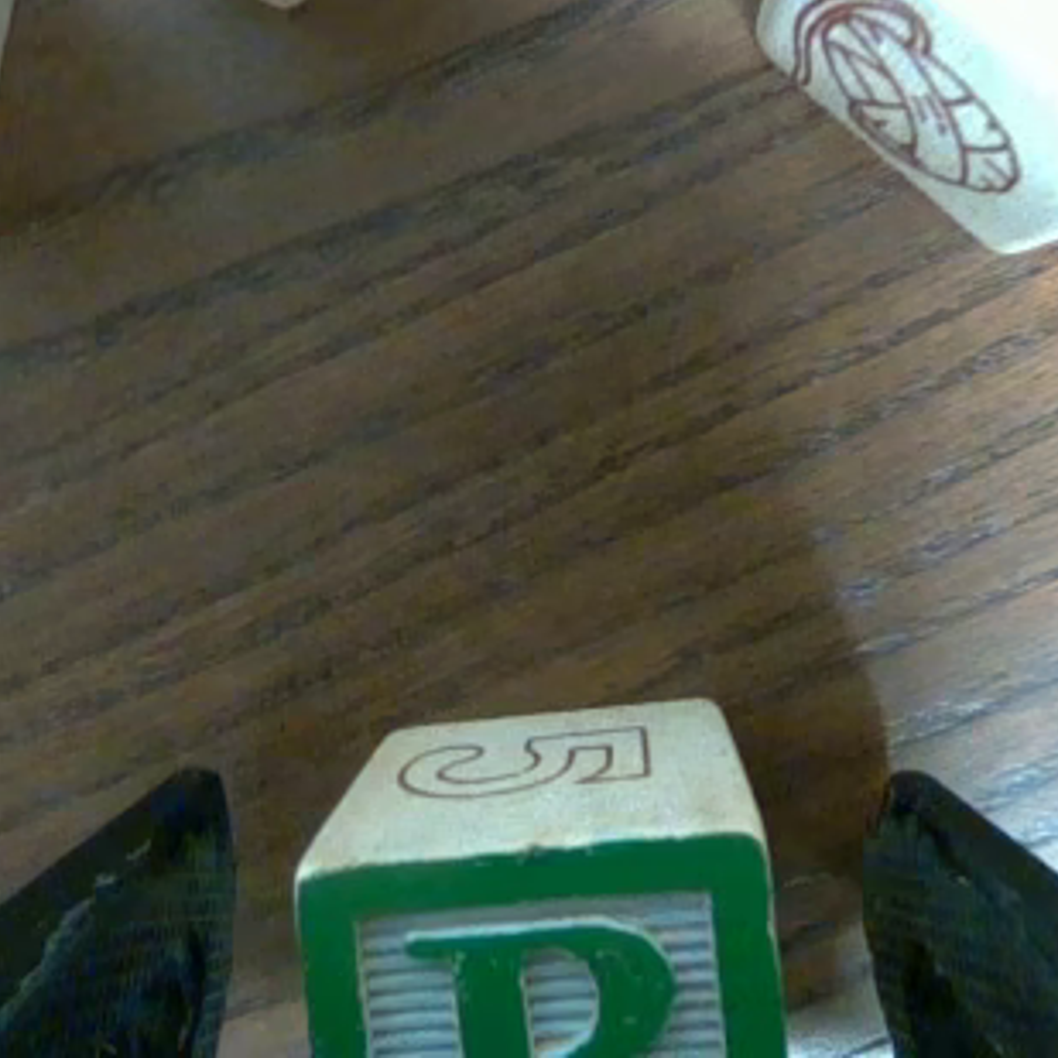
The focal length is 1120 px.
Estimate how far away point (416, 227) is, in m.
0.098
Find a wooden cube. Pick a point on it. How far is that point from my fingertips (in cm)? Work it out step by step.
Where the fingertips would meet: pixel (530, 836), depth ≈ 9.5 cm
Wooden cube: pixel (539, 857), depth ≈ 6.8 cm
Ahead = object depth - fingertip depth = 6.8 - 9.5 = -2.7 cm
Right of the fingertips ≈ 0.1 cm
Down from the fingertips ≈ -0.8 cm
Distance = √(ahead² + right² + down²) = √((-2.7)² + 0.1² + (-0.8)²) = 2.8 cm
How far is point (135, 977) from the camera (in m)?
0.079
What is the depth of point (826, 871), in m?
0.098
